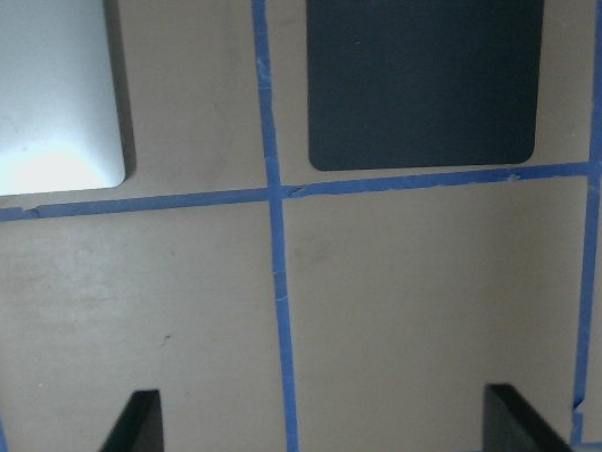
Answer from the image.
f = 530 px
Operator: The point at (231, 32) to the point at (314, 346), how far (cm)?
Robot: Looks like 25.0 cm.
Operator: So how far away from us is the point at (126, 366) in this picture (cm)?
Robot: I'd say 43.1 cm.
Operator: What depth would a depth sensor at the camera report for the point at (314, 346) (cm)?
Robot: I'd estimate 43.3 cm.
Operator: Is the point at (231, 32) more than 19 cm from where the picture was taken? (yes/no)
Robot: Yes.
